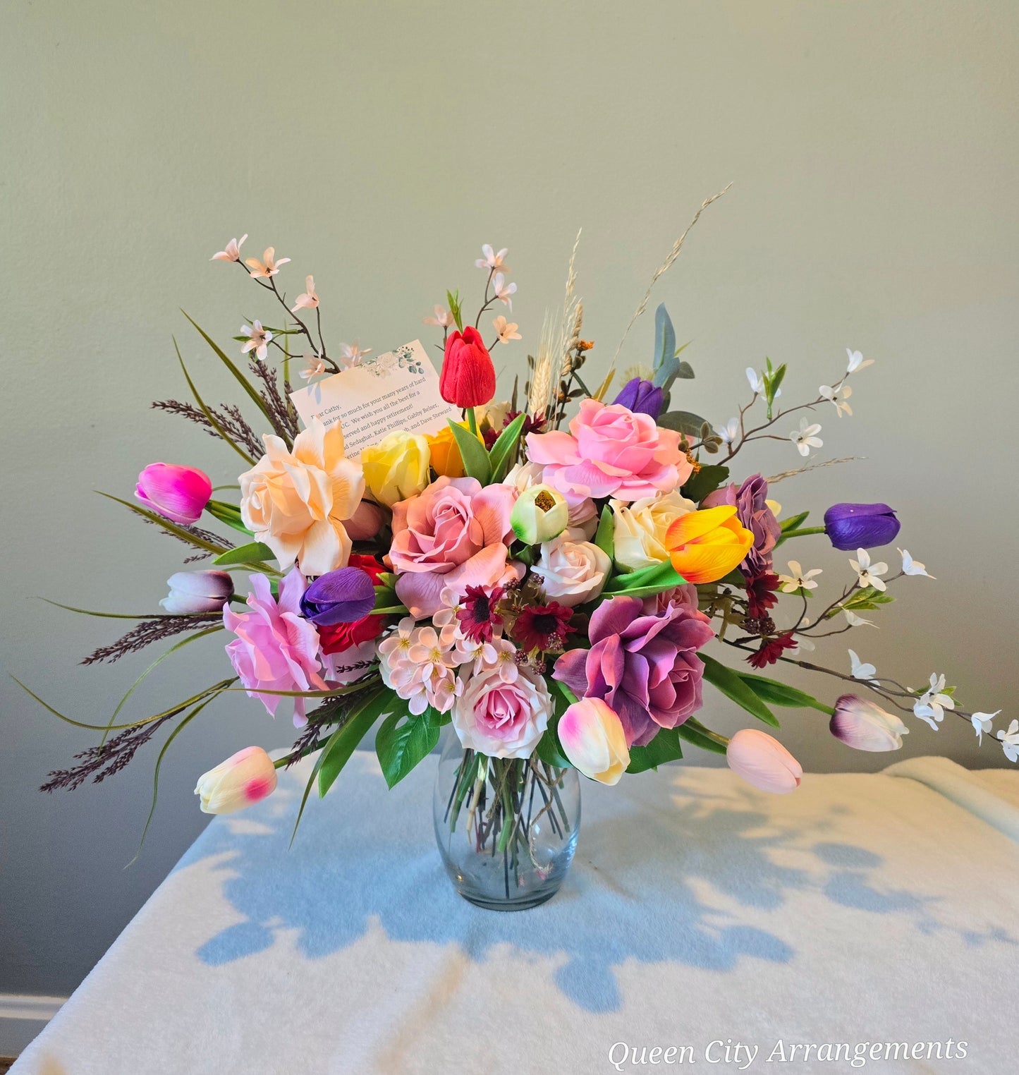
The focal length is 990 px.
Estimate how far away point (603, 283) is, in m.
1.080
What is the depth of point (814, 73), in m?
1.024
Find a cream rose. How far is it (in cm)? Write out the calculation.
Position in the image: (303, 499)
Edge pixels: (302, 573), (313, 418)
Apparent span = √((313 − 302)² + (573 − 418)²) = 155 px
Actual span ≈ 10.0 cm
Distance = focal length × actual span ÷ apparent span = 990 × 10.0 ÷ 155 = 63.9 cm
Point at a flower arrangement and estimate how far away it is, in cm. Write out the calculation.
Position in the image: (508, 576)
Edge pixels: (124, 501), (929, 576)
Apparent span = √((929 − 124)² + (576 − 501)²) = 808 px
Actual span ≈ 55.4 cm
Distance = focal length × actual span ÷ apparent span = 990 × 55.4 ÷ 808 = 67.9 cm
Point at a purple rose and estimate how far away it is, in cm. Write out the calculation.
Position in the image: (641, 664)
Edge pixels: (555, 669), (703, 664)
Apparent span = √((703 − 555)² + (669 − 664)²) = 148 px
Actual span ≈ 9.6 cm
Distance = focal length × actual span ÷ apparent span = 990 × 9.6 ÷ 148 = 64.2 cm
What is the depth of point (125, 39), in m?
1.004
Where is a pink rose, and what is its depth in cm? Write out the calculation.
Position in the image: (611, 455)
Edge pixels: (527, 448), (692, 465)
Apparent span = √((692 − 527)² + (465 − 448)²) = 166 px
Actual span ≈ 10.9 cm
Distance = focal length × actual span ÷ apparent span = 990 × 10.9 ÷ 166 = 65.0 cm
